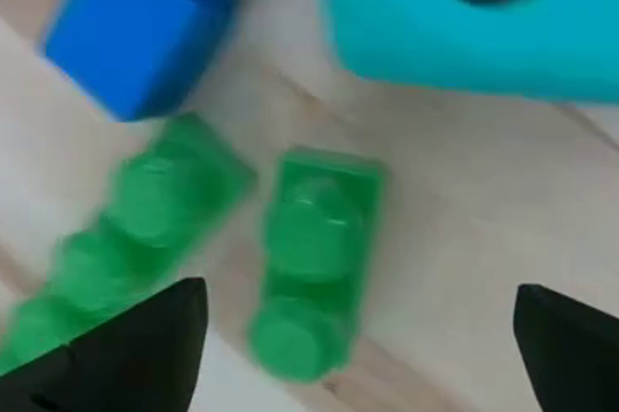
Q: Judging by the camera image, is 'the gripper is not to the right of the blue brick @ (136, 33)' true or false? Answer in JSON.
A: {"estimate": "false"}
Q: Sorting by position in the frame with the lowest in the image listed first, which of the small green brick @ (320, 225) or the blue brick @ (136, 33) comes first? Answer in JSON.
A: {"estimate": "the small green brick"}
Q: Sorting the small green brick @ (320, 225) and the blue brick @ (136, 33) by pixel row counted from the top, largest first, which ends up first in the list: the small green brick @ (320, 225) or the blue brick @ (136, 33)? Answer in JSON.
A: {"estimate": "the small green brick"}
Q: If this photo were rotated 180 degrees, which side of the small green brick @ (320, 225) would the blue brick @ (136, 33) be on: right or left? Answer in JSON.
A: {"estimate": "right"}
